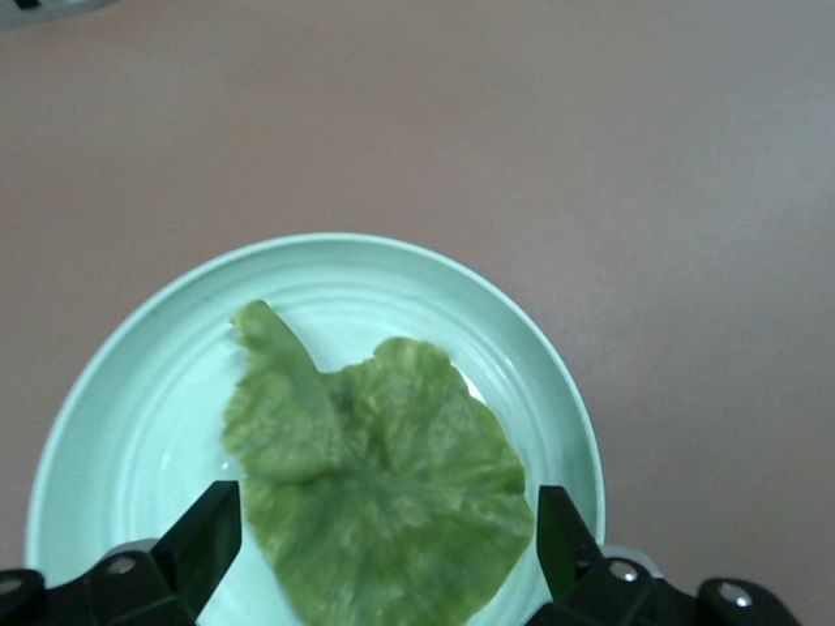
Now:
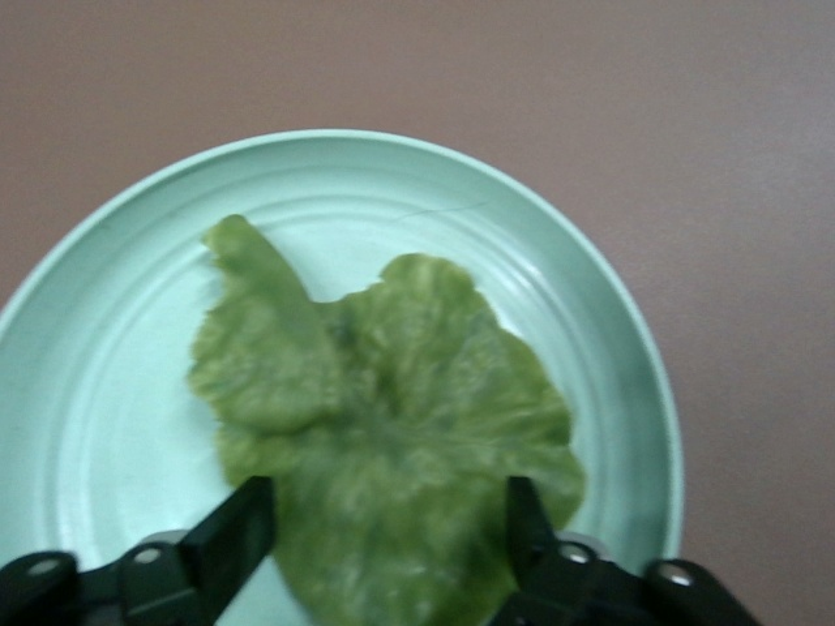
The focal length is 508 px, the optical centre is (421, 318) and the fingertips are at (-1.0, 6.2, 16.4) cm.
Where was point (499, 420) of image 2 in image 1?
[466, 474]
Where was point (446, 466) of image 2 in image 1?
[423, 510]
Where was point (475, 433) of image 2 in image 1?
[447, 484]
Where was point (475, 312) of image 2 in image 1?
[449, 383]
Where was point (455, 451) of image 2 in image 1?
[431, 499]
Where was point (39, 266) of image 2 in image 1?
[104, 347]
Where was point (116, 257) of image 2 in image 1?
[160, 335]
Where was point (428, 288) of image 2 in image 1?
[412, 366]
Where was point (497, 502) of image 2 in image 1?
[464, 539]
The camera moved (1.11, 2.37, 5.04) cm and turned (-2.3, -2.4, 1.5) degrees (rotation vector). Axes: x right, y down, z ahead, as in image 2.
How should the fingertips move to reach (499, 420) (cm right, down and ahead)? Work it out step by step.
In image 1: (466, 474)
Lens distortion: small
Without the rotation = (466, 474) rotated by (2.3, 2.4, -1.5) degrees = (491, 451)
Parallax in y = 451 − 420 = 31 px
Pixels from centre = 451 − 318 = 133 px
Depth = (focal length × move down − pixels from centre × move ahead) ÷ parallax = (508 × 2.37 − 133 × 5.04) ÷ 31 = (1203.96 − 670.32) ÷ 31 = 533.64 ÷ 31 = 17.2 cm
Right of the camera = (x − centre x) × depth ÷ focal length = (499 − 421) × 17.2 ÷ 508 = 2.6 cm
Down from the camera = (y − centre y) × depth ÷ focal length = (420 − 318) × 17.2 ÷ 508 = 3.5 cm
From the fingertips = (right, down, depth) − fingertips = (2.6, 3.5, 17.2) − (-1.0, 6.2, 16.4) = (3.6, -2.7, 0.8) cm
Between the fingers? no
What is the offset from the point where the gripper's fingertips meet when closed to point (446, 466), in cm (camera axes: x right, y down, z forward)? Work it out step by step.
In image 1: (423, 510)
Lens distortion: small
Without the rotation = (423, 510) rotated by (2.3, 2.4, -1.5) degrees = (449, 487)
Parallax in y = 487 − 466 = 21 px
Pixels from centre = 487 − 318 = 169 px
Depth = (focal length × move down − pixels from centre × move ahead) ÷ parallax = (508 × 2.37 − 169 × 5.04) ÷ 21 = (1203.96 − 851.76) ÷ 21 = 352.2 ÷ 21 = 16.8 cm
Right of the camera = (x − centre x) × depth ÷ focal length = (446 − 421) × 16.8 ÷ 508 = 0.8 cm
Down from the camera = (y − centre y) × depth ÷ focal length = (466 − 318) × 16.8 ÷ 508 = 4.9 cm
From the fingertips = (right, down, depth) − fingertips = (0.8, 4.9, 16.8) − (-1.0, 6.2, 16.4) = (1.8, -1.3, 0.4) cm
Between the fingers? maybe
